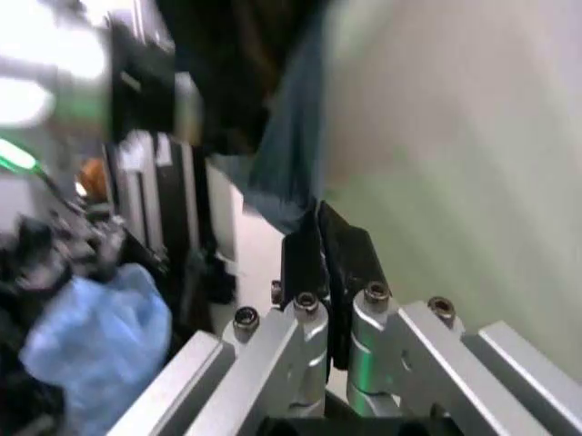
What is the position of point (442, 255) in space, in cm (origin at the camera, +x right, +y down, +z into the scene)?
(23.0, 4.0, 43.4)

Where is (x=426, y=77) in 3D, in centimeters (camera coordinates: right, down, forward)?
(20.0, -15.2, 41.8)

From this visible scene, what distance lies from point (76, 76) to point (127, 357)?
539 millimetres

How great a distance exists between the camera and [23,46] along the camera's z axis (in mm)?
176

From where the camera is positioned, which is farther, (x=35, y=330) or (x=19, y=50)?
(x=35, y=330)

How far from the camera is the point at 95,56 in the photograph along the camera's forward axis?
0.193m

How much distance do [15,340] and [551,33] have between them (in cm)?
98.1

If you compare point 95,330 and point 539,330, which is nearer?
point 539,330

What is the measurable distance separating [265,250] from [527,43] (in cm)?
56.7

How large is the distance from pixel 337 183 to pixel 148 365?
473mm

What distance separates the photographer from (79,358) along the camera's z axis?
615 millimetres

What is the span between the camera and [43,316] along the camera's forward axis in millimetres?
617

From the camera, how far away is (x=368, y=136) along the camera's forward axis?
0.492 meters

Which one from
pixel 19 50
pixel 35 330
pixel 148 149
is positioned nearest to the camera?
pixel 19 50

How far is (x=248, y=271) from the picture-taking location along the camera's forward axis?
79.9cm

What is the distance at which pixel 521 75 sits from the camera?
0.341 m

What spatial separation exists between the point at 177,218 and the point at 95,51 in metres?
0.993

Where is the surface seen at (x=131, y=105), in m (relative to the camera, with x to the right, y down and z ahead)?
(-0.109, -0.060, 0.205)

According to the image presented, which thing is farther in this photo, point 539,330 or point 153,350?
point 153,350

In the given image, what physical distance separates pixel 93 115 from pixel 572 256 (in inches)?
18.57

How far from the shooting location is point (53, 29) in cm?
18.2

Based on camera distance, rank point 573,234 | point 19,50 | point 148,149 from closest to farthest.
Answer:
point 19,50 < point 573,234 < point 148,149

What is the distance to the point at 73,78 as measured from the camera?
0.618 ft
